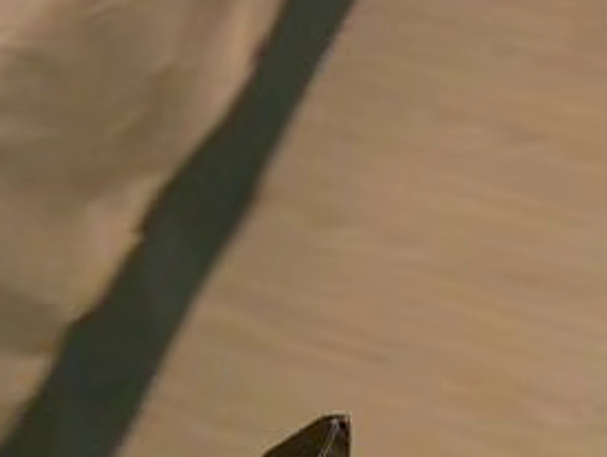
Point <29, 225> and point <568, 418> differ in depth, and the closer of them is point <29, 225>.
Point <433, 440> lies at roughly 83.1 cm from the camera.
Measured from the camera, point <574, 256> sits behind point <129, 98> by 19.0 cm.
The depth at point <176, 340> is 92.3 cm.
Seen from the camera, point <215, 103> lies at a depth of 83.4 cm.
Taking depth into account, point <215, 103> and point <129, 98> are 11.5 cm apart.
